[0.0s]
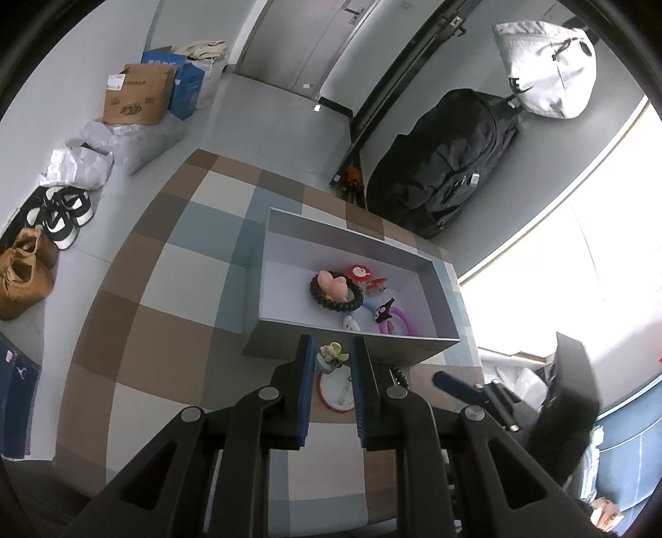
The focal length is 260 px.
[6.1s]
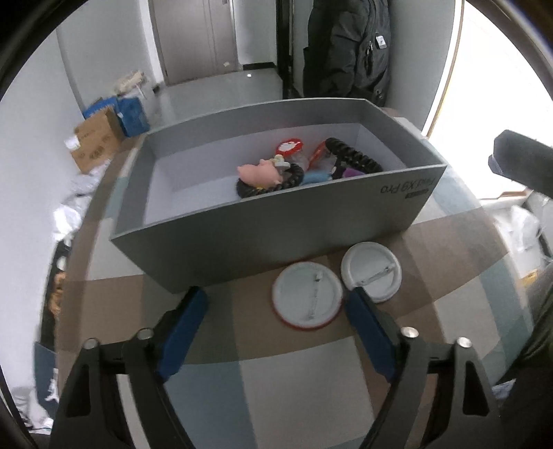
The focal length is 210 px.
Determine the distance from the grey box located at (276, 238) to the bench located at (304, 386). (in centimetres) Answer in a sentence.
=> Going straight from the grey box located at (276, 238) to the bench located at (304, 386) covers 8.1 centimetres.
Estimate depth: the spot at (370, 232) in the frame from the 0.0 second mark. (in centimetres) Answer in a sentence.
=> The range from the camera to the spot at (370, 232) in the frame from the 0.0 second mark is 35.4 centimetres.
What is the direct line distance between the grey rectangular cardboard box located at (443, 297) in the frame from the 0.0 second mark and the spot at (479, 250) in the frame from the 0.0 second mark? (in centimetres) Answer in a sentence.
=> The real-world distance between the grey rectangular cardboard box located at (443, 297) in the frame from the 0.0 second mark and the spot at (479, 250) in the frame from the 0.0 second mark is approximately 32.8 centimetres.
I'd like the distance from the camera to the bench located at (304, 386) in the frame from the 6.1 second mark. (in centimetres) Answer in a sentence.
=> The bench located at (304, 386) in the frame from the 6.1 second mark lies at roughly 9.1 centimetres from the camera.
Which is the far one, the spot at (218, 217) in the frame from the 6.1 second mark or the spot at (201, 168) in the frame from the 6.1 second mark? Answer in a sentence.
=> Checking the spot at (218, 217) in the frame from the 6.1 second mark against the spot at (201, 168) in the frame from the 6.1 second mark, the farther from the camera turns out to be the spot at (201, 168) in the frame from the 6.1 second mark.
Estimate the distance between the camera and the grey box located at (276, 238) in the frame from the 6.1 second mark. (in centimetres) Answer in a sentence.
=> In camera coordinates, the grey box located at (276, 238) in the frame from the 6.1 second mark has a depth of 10.3 centimetres.
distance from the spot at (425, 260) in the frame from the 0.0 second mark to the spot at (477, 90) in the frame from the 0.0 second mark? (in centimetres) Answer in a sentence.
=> Taking depth into account, the spot at (425, 260) in the frame from the 0.0 second mark and the spot at (477, 90) in the frame from the 0.0 second mark are 76.7 centimetres apart.
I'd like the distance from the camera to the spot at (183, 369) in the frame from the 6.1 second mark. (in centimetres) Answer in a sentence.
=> The camera is separated from the spot at (183, 369) in the frame from the 6.1 second mark by 9.5 centimetres.
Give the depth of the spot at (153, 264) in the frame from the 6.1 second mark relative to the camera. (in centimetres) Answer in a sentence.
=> The camera's distance to the spot at (153, 264) in the frame from the 6.1 second mark comes out to 9.2 centimetres.
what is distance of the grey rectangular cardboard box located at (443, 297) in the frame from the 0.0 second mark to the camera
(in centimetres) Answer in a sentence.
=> The camera sees the grey rectangular cardboard box located at (443, 297) in the frame from the 0.0 second mark at a depth of 24.1 centimetres.
